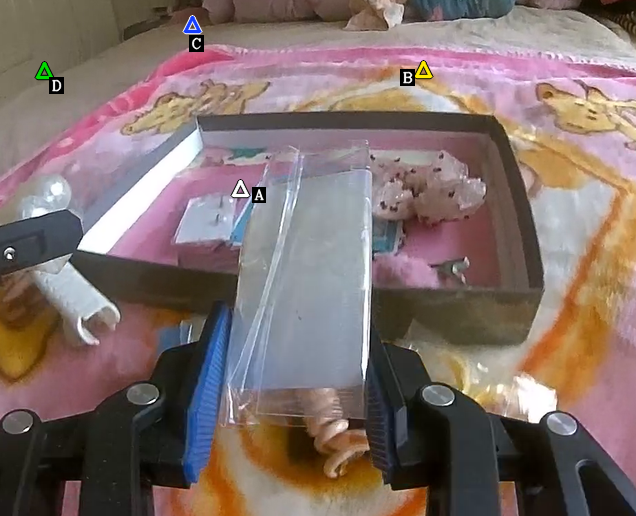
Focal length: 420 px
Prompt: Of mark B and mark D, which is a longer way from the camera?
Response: mark D

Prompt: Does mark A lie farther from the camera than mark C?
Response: nope

